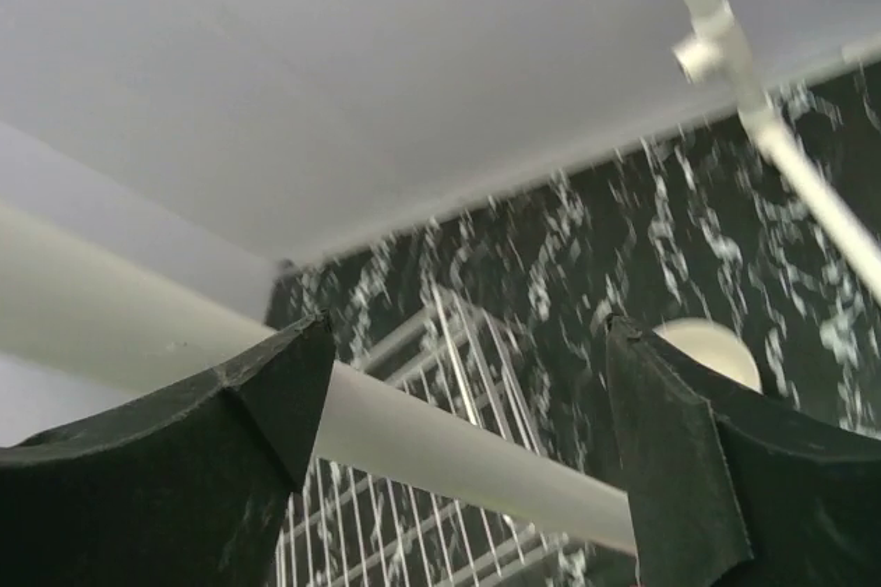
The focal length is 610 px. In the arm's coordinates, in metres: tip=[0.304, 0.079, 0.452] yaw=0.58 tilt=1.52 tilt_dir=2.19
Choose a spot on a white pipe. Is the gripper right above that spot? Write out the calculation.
White pipe: pixel (13, 285)
Going straight down, the gripper lands at: (839, 565)
Offset right in the image ≈ -0.043 m
Offset up in the image ≈ -0.011 m (measured parallel to the ground, though from here the point appears above the landing spot)
Image right, in the arm's axes = (cos(yaw), sin(yaw)) = (cos(0.58), sin(0.58)) = (0.836, 0.548)
Image up, in the arm's axes = (-sin(yaw), cos(yaw)) = (-0.548, 0.836)
Move = offset right * image right + offset up * image up = -0.043 * (0.836, 0.548) + (-0.011) * (-0.548, 0.836) = (-0.030, -0.033) m
Goal = tip + move = (0.304, 0.079) + (-0.030, -0.033) = (0.274, 0.046) m
Distance to move = sqrt((-0.030)^2 + (-0.033)^2) = 0.045 m
Lined up (within 0.02 m)? 0.045 >= 0.02, so no
